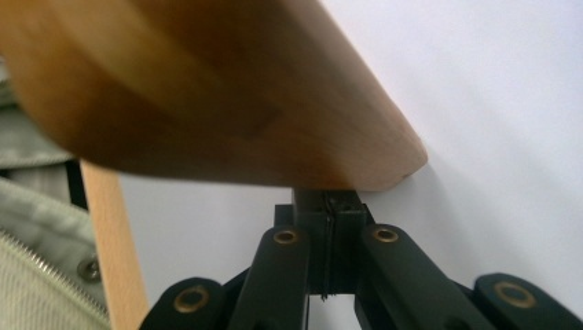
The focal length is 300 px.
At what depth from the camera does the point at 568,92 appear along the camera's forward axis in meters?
0.133

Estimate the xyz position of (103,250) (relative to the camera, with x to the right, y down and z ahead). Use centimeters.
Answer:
(-9.4, 4.3, 14.9)

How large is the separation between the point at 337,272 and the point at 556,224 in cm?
10.4

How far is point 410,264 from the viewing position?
6.1cm

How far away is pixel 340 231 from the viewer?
7.7 cm

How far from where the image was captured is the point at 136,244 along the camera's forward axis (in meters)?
0.143

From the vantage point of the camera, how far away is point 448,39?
148 mm

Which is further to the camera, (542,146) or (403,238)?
(542,146)

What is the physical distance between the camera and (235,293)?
0.202 feet

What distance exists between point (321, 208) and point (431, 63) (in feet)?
0.356

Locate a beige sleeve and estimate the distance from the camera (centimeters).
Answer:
(33, 220), 18.6 centimeters

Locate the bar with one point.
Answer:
(206,88)

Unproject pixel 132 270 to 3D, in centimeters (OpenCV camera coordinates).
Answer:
(-7.6, 5.1, 14.2)

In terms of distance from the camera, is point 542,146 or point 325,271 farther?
point 542,146

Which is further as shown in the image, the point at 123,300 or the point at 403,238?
the point at 123,300

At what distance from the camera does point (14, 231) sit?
7.14 inches

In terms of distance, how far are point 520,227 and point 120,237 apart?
183mm

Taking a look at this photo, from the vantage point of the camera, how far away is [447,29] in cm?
15.0

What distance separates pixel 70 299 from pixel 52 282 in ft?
0.043
